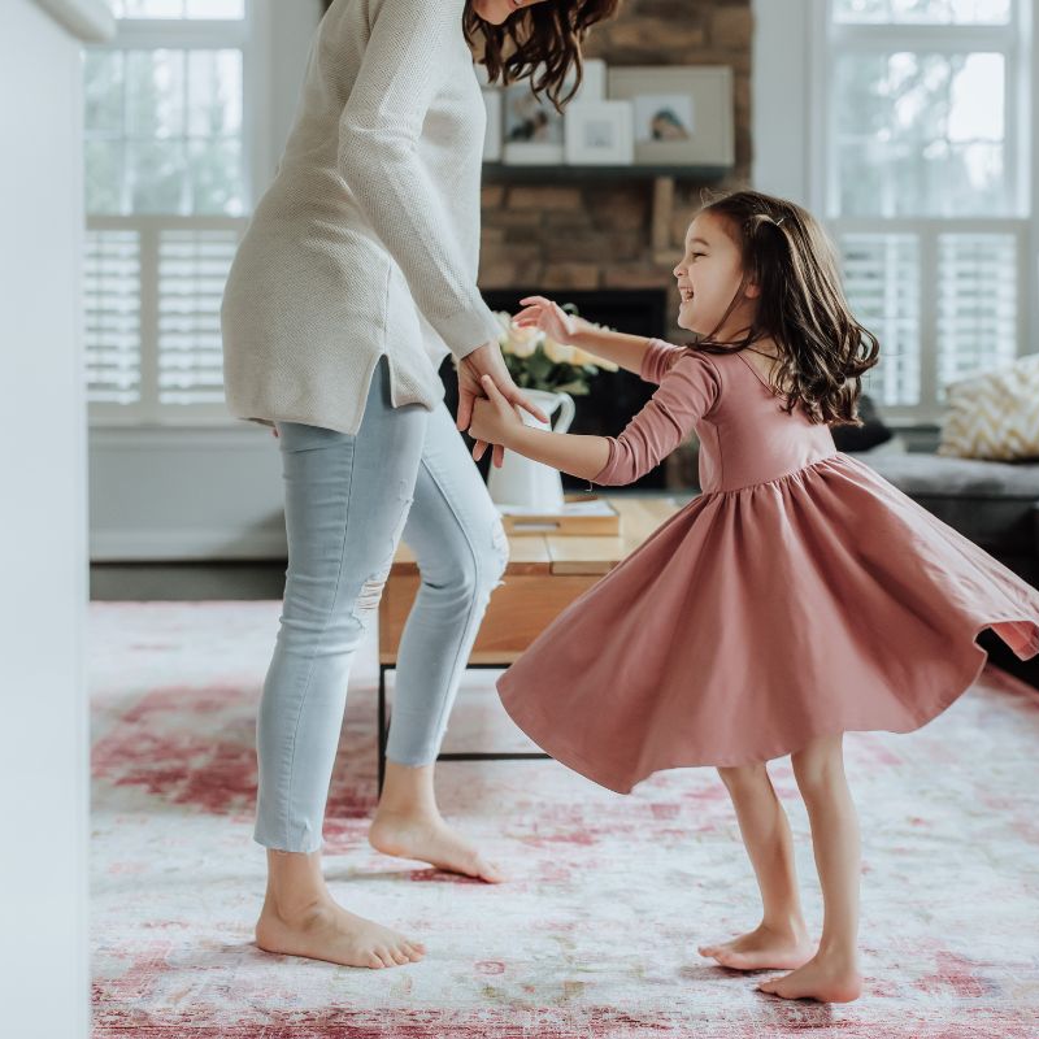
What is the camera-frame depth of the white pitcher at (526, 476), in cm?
301.6
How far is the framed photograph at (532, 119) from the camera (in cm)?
577.0
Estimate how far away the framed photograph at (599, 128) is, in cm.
580.9
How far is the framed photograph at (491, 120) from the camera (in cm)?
577.7
